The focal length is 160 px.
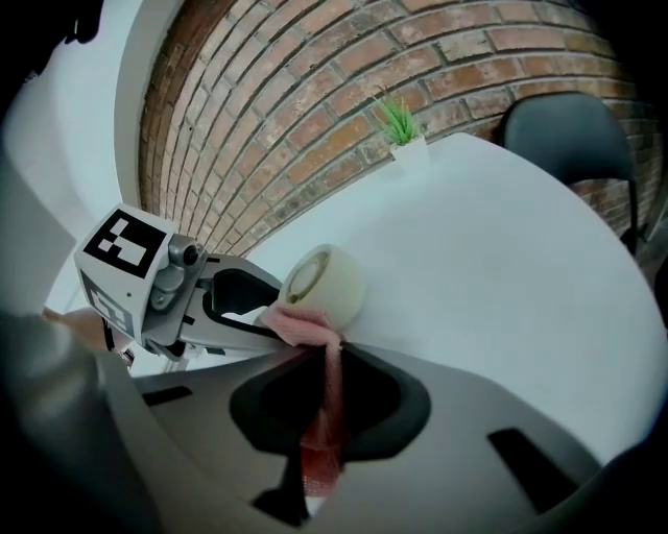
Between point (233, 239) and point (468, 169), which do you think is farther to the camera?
point (233, 239)

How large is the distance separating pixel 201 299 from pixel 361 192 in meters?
0.297

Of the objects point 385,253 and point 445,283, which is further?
point 385,253

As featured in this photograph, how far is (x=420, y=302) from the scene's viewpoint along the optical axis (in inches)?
3.99

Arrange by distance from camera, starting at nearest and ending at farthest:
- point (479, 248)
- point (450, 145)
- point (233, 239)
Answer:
point (479, 248), point (450, 145), point (233, 239)

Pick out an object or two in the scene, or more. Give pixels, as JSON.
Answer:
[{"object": "pink cloth", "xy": [333, 378]}]

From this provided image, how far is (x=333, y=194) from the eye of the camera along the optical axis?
387mm

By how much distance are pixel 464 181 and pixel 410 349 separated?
184 mm

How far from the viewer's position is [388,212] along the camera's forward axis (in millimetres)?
193

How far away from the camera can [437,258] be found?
0.369ft

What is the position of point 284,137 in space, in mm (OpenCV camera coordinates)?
(-114, -288, 297)

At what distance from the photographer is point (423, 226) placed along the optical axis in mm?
142

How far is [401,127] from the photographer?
172mm

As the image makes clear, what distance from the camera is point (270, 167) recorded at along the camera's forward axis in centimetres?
36.0

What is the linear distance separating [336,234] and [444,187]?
162 mm

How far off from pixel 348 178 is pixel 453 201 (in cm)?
27.3

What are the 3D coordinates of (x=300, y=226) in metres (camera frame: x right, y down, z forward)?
(-0.087, -0.092, 0.395)

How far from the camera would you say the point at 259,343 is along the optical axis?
0.117m
